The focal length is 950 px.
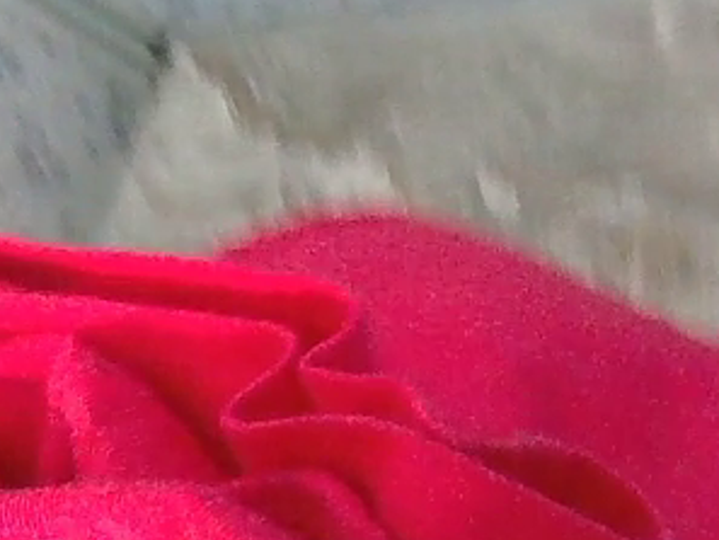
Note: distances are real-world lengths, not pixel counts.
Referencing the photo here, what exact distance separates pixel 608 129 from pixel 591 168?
20 millimetres

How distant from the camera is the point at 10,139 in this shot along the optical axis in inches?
28.76

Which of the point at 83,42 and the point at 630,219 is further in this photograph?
the point at 83,42

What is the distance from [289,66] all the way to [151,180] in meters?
0.138

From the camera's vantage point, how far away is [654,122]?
0.439 metres

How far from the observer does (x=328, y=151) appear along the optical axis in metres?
0.580

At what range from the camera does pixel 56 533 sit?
117 millimetres

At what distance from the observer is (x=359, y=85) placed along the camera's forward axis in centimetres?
58.3

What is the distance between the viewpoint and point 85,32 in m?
0.759

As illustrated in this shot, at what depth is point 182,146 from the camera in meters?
0.684

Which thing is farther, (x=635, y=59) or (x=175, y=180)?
(x=175, y=180)

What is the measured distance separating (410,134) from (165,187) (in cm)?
21.7

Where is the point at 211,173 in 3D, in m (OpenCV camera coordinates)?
(-0.099, -0.064, 0.648)

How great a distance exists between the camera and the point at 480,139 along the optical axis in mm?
505

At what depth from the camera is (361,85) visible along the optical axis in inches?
22.88

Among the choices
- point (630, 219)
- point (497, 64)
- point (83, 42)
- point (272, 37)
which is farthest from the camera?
point (83, 42)

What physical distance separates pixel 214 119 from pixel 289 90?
0.232 feet

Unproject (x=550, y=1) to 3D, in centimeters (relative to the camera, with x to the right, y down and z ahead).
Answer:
(10.0, -14.0, 50.7)

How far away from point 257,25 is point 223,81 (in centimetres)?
4.5

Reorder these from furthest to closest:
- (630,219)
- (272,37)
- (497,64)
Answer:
1. (272,37)
2. (497,64)
3. (630,219)

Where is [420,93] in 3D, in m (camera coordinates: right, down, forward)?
(0.034, -0.099, 0.546)

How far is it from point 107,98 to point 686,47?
1.622 feet

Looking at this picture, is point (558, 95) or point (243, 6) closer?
point (558, 95)
